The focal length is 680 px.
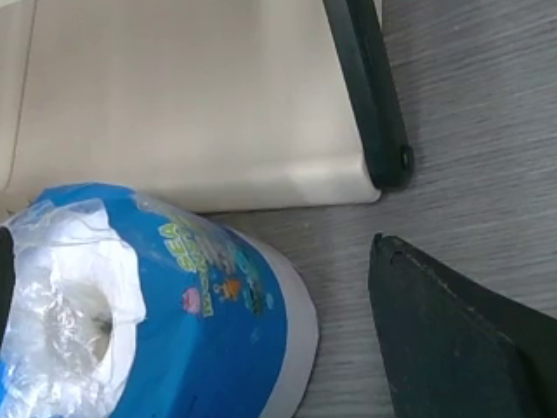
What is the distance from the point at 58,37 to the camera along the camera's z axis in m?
0.40

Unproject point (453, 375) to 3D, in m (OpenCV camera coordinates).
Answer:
(0.025, 0.024, 0.105)

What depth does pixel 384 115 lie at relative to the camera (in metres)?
0.28

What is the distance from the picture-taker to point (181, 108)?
347 millimetres

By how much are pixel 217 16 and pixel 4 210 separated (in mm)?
146

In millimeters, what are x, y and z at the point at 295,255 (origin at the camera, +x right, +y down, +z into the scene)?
(7, 22, 330)

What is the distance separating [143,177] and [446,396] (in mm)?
264

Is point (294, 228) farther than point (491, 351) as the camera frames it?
Yes

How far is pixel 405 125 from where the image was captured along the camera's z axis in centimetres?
31.7

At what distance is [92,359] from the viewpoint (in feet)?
0.69

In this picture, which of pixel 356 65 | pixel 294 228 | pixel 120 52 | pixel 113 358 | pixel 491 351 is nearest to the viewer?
pixel 491 351

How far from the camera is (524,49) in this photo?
0.979 ft

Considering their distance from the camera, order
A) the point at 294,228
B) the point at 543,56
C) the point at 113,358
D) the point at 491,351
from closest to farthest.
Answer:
the point at 491,351 < the point at 113,358 < the point at 543,56 < the point at 294,228

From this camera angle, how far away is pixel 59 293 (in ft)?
0.72

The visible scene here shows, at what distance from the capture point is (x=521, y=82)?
0.973 feet

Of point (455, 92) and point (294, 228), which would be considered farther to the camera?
point (294, 228)

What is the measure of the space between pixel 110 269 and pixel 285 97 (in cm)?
13.9

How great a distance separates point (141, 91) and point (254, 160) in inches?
3.38

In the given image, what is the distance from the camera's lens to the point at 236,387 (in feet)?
0.84

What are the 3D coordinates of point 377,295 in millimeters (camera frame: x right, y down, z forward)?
(20, 18, 148)

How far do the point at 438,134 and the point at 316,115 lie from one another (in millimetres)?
54
